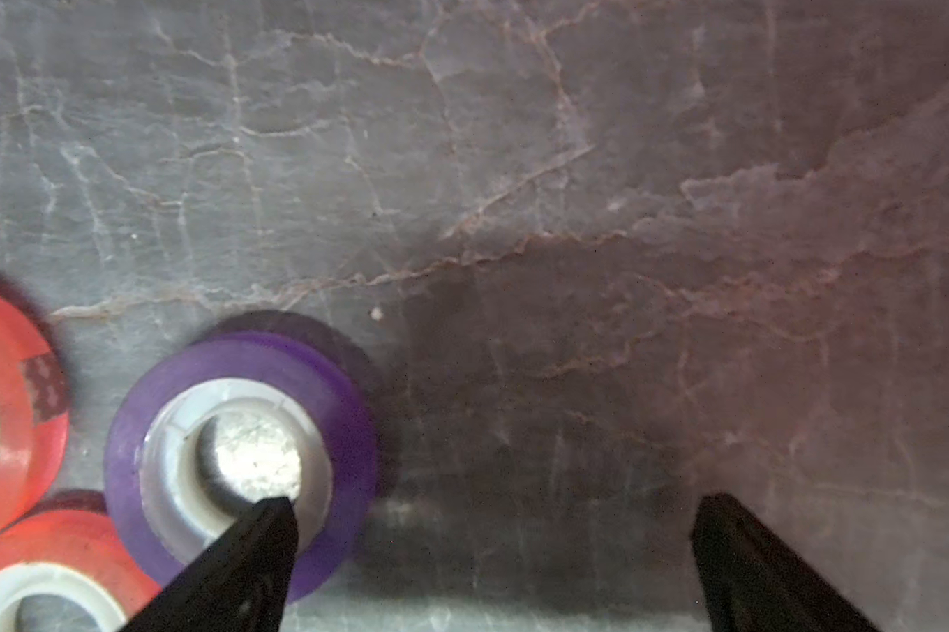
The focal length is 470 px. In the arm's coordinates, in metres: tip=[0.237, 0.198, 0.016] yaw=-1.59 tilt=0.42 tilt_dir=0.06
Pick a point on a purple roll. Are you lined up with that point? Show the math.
Purple roll: at (248, 367)
Spot straight below the gripper: (493, 500)
Offset right in the picture ≈ -0.052 m
Offset up in the picture ≈ 0.029 m
Picture right, in the arm's axes = (cos(yaw), sin(yaw)) = (cos(-1.59), sin(-1.59)) = (-0.019, -1.000)
Picture up, in the arm's axes = (-sin(yaw), cos(yaw)) = (1.000, -0.019)
Move = offset right × picture right + offset up × picture up = -0.052 × (-0.019, -1.000) + 0.029 × (1.000, -0.019) = (0.030, 0.051) m
Goal = tip + move = (0.237, 0.198) + (0.030, 0.051) = (0.267, 0.249) m
Distance to move = √(0.030² + 0.051²) = 0.059 m
Lined up (within 0.02 m)? 0.059 ≥ 0.02, so no
